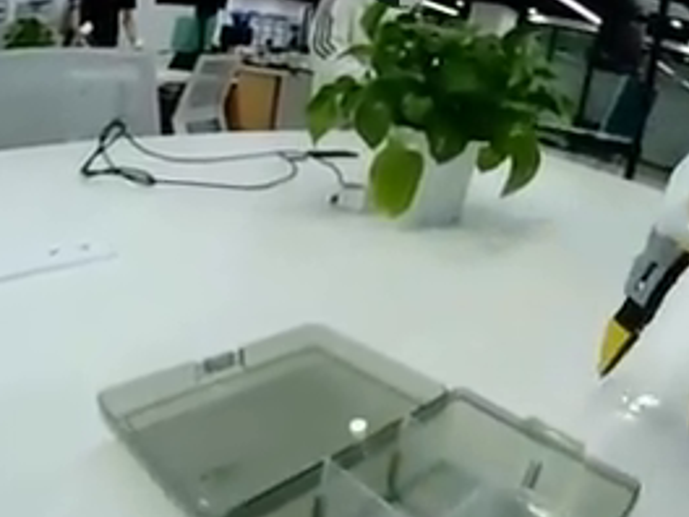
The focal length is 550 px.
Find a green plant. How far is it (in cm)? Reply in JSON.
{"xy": [458, 84], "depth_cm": 64.4}
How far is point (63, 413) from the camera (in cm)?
26.9
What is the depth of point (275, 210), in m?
0.696
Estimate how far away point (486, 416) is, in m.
0.292
